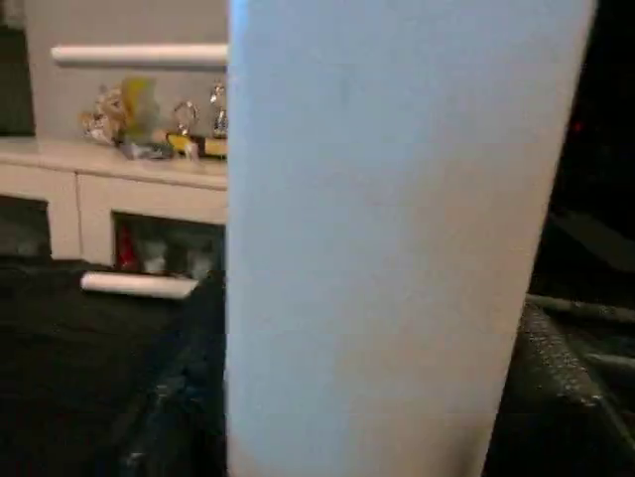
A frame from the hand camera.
The estimated depth of the pale leg at pixel x=397, y=239 from the camera is 5.6 cm.
Relative to the camera, point x=478, y=52 sits at a depth of 5.0 cm.
From where the picture was taken, point x=497, y=355 is about 6.1 cm away.
Measured in 3D, the distance from the pale leg at pixel x=397, y=239 to point x=497, y=355 is 2.5 cm.
